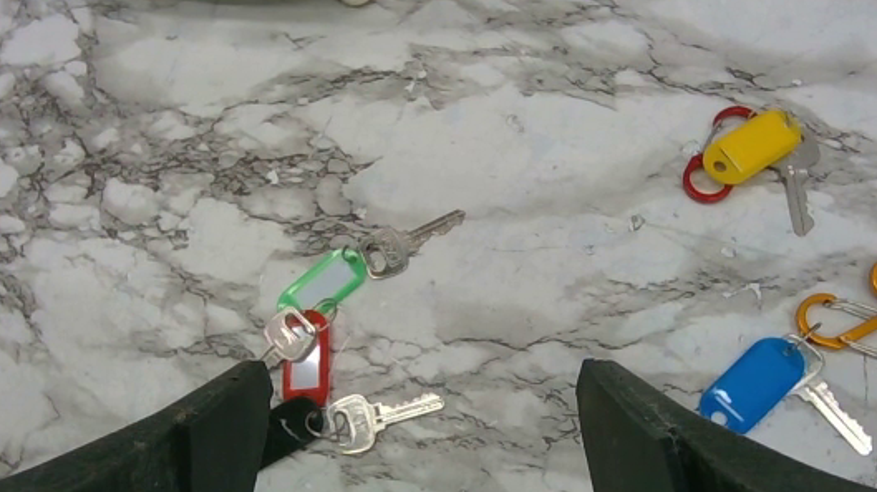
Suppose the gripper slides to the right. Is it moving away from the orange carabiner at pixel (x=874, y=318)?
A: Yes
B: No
B
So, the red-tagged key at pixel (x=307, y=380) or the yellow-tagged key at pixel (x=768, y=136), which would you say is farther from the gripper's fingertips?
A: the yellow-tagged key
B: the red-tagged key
A
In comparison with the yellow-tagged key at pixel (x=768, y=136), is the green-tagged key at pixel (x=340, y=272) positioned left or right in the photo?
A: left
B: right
A
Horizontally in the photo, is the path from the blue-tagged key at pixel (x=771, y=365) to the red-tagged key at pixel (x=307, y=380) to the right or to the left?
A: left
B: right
A
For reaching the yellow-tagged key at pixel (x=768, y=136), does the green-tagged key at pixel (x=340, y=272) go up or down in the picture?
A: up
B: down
A
